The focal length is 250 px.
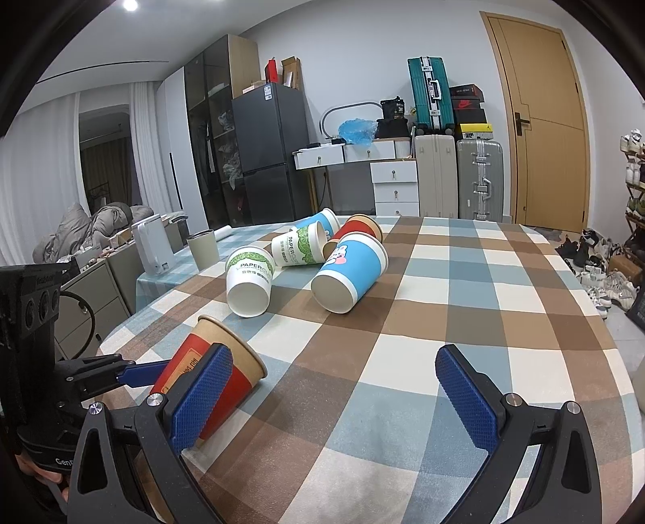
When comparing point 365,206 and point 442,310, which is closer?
point 442,310

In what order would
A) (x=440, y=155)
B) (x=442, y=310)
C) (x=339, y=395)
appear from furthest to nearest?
(x=440, y=155) → (x=442, y=310) → (x=339, y=395)

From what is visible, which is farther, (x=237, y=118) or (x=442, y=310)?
(x=237, y=118)

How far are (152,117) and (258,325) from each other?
3.736 m

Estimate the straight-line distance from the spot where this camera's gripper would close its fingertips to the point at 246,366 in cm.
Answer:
7.4

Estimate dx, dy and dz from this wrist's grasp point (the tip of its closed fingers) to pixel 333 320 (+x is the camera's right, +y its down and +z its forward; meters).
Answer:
(0.000, 0.011, 0.147)

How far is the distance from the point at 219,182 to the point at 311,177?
1.118m

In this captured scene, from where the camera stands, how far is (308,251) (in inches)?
15.39

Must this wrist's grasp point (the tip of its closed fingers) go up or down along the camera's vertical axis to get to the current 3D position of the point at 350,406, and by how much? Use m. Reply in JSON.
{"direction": "down", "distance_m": 0.062}

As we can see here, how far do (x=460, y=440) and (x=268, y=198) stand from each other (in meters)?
2.339

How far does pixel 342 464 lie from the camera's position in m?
0.127

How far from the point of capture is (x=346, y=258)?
0.914 ft

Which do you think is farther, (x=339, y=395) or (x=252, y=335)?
(x=252, y=335)

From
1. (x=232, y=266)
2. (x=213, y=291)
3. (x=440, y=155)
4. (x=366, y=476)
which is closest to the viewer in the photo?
(x=366, y=476)

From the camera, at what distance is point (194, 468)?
0.393 ft

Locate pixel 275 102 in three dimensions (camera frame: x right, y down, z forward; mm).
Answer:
(-500, -1531, 1714)

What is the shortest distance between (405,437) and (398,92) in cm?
244.6

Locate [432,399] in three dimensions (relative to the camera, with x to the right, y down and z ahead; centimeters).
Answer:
(7.7, 9.3, 16.3)

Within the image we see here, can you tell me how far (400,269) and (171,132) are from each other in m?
3.488

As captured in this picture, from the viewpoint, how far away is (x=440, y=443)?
12.8cm

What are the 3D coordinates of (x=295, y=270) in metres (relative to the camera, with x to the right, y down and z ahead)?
(-0.064, -0.014, 0.415)

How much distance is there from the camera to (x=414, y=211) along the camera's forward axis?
1777 millimetres

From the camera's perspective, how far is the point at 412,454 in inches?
4.95

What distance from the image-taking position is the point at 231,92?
186.8 cm

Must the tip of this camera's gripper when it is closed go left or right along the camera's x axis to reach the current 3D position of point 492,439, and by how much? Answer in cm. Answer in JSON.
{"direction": "right", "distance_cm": 4.9}

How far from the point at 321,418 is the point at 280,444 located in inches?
1.49

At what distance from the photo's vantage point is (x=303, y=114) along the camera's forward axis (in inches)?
82.54
